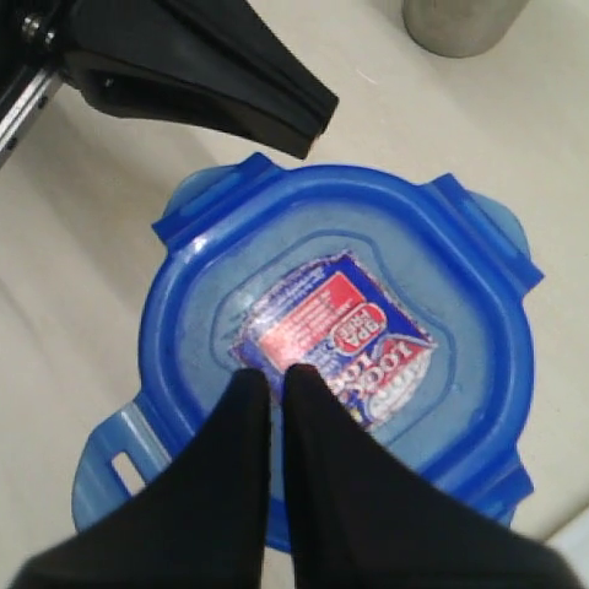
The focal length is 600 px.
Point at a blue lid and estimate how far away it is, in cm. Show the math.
Position in the image: (399, 234)
Endpoints: (139, 338), (534, 381)
Apparent span = √((534 − 139)² + (381 − 338)²) = 397 px
Actual span ≈ 8.4 cm
Distance from the camera = focal length × actual span ÷ apparent span = 600 × 8.4 ÷ 397 = 12.7 cm
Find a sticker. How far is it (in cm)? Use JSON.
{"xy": [344, 330], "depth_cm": 13.1}
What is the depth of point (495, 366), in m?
0.129
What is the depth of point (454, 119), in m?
0.322
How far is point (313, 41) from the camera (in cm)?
33.6
